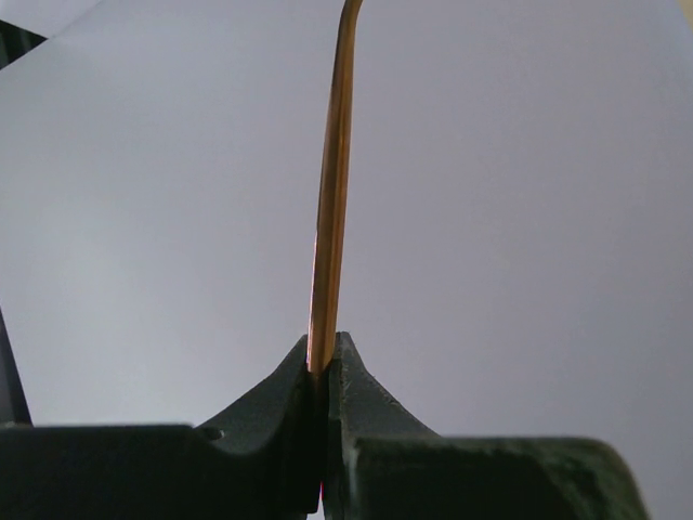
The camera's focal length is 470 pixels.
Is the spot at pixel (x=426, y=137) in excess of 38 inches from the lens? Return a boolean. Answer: false
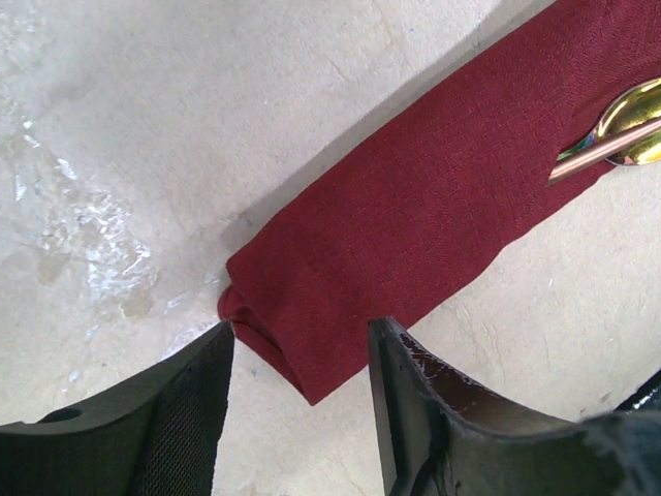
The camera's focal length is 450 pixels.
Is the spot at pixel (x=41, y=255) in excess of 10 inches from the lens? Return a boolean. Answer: false
